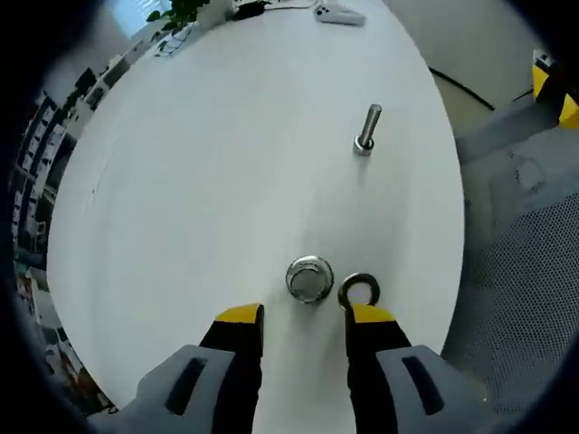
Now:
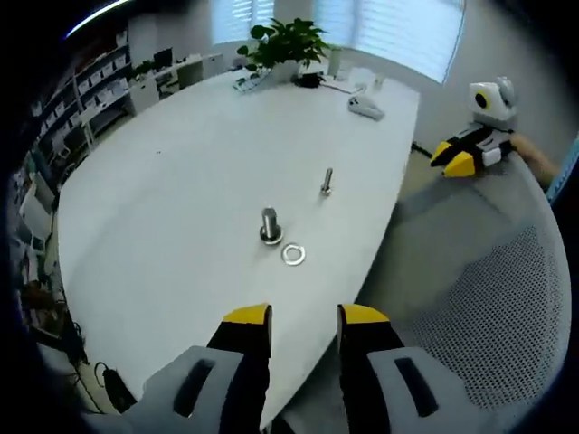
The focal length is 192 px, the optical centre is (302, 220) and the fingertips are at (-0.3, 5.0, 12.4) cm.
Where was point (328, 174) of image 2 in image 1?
[373, 115]
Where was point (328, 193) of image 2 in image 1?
[369, 149]
